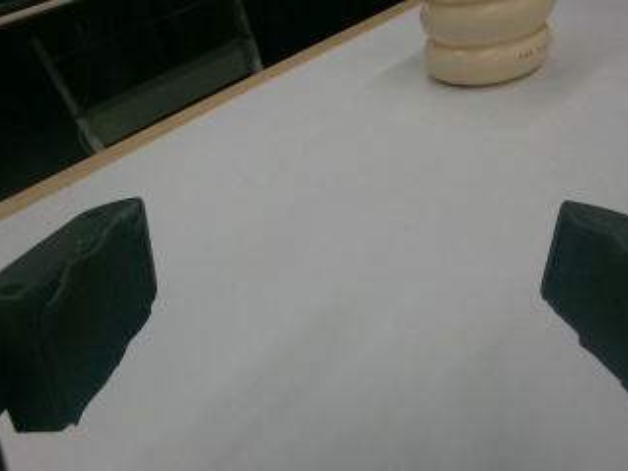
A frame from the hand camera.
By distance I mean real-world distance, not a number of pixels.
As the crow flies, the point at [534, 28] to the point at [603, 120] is 0.10 m.
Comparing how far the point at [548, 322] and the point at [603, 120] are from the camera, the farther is the point at [603, 120].
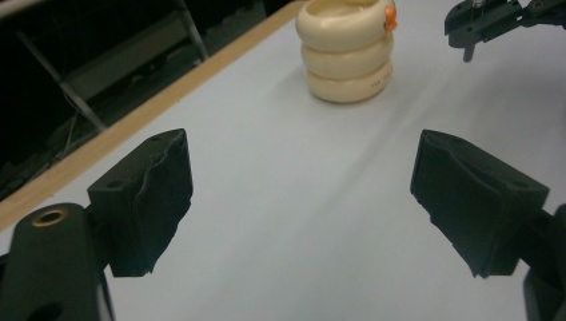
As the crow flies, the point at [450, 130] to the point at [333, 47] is 0.14 m.
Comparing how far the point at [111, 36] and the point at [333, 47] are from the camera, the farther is the point at [111, 36].
